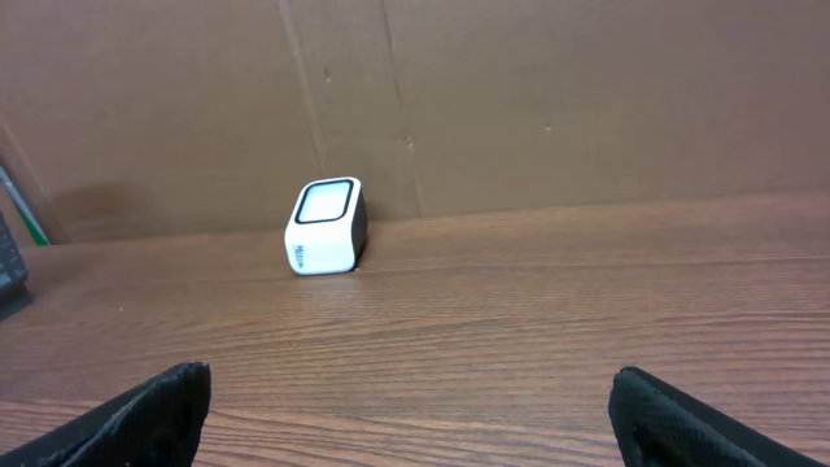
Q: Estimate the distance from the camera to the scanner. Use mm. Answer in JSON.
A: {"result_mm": 519}
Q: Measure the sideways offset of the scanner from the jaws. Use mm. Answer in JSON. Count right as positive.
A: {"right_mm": -109}
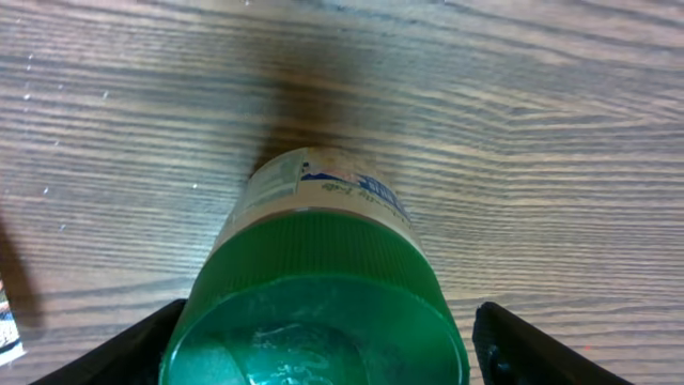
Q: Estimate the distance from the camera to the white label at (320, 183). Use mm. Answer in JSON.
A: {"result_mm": 94}
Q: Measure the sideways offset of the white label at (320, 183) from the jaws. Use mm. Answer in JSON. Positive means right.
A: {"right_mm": -5}
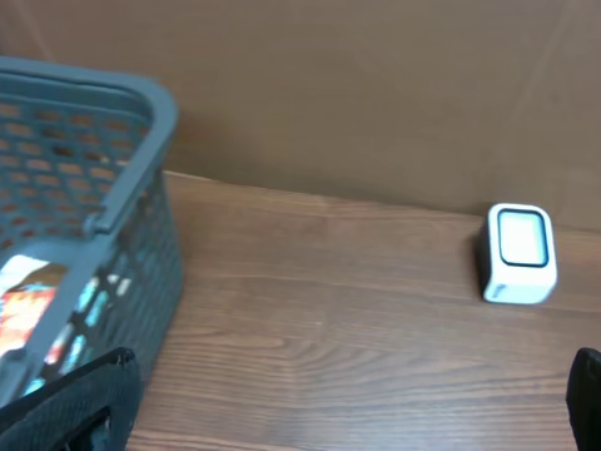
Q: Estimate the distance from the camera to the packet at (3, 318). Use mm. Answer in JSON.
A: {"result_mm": 337}
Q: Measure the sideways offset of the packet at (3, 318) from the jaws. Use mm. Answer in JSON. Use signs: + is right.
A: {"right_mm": -288}
